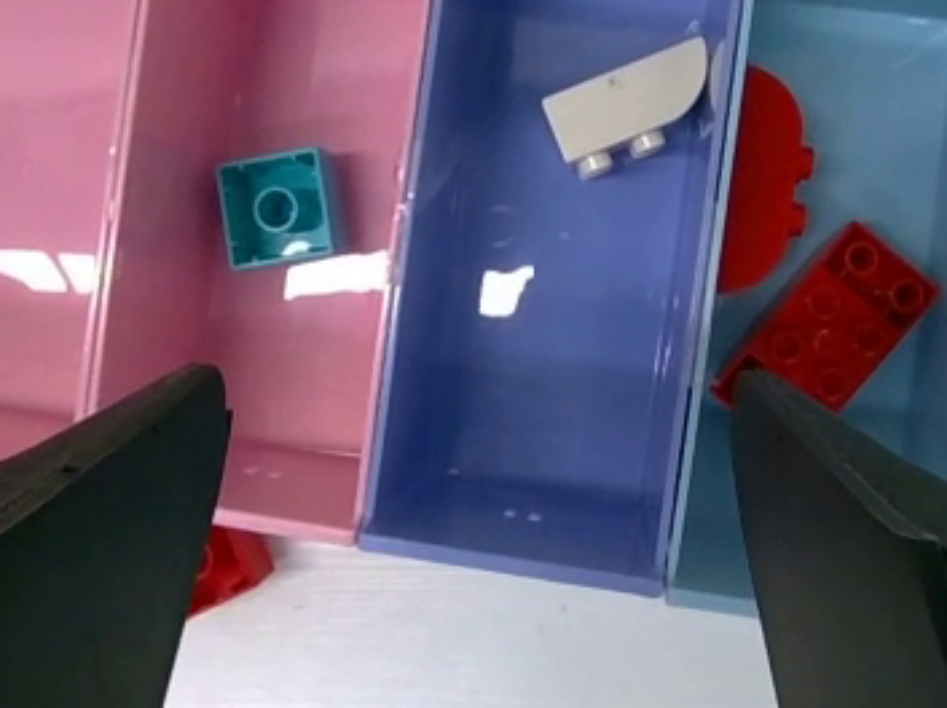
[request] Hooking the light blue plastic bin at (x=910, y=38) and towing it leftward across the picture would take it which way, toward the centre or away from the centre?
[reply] toward the centre
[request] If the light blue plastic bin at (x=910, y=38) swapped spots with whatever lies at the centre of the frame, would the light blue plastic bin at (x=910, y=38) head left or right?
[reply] left
